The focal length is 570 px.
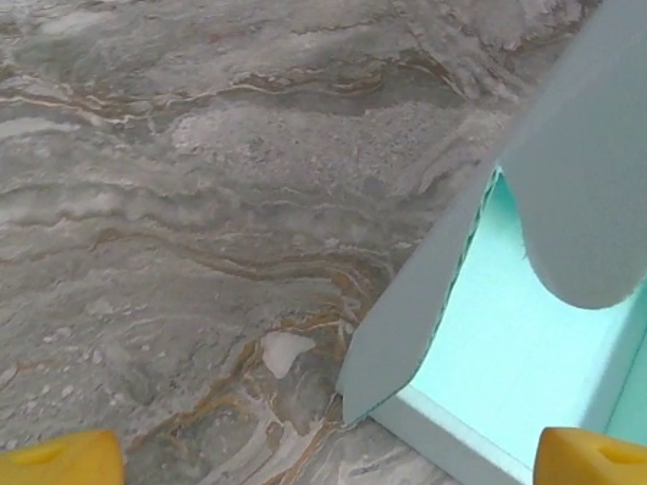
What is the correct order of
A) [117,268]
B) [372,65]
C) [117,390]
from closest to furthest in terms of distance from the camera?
[117,390]
[117,268]
[372,65]

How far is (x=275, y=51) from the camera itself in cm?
32.3

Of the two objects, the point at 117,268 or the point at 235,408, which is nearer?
the point at 235,408

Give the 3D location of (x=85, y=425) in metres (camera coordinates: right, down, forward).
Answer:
(-0.086, 0.066, 0.201)

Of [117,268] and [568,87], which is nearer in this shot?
[568,87]

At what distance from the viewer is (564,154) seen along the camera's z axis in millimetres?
86

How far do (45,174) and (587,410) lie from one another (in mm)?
257

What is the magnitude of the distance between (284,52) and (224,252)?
5.39 inches

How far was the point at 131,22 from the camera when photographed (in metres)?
0.317

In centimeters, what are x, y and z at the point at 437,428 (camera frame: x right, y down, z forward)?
(3.7, 6.1, 18.4)

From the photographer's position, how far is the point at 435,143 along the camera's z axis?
30.4 centimetres

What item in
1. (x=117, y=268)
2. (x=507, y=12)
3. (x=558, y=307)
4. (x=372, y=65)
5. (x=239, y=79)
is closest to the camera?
(x=117, y=268)

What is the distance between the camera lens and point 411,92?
32.2cm

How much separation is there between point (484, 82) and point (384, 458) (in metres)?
0.229

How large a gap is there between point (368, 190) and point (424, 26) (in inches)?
5.54

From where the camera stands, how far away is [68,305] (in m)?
0.224

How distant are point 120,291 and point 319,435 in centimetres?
9.9

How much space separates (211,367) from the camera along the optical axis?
0.220 m

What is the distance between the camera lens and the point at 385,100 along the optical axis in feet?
1.035

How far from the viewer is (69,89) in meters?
0.284

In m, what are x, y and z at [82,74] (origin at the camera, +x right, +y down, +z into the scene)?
(-0.124, -0.087, 0.290)

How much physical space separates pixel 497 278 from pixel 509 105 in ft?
0.401

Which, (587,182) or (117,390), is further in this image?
(117,390)
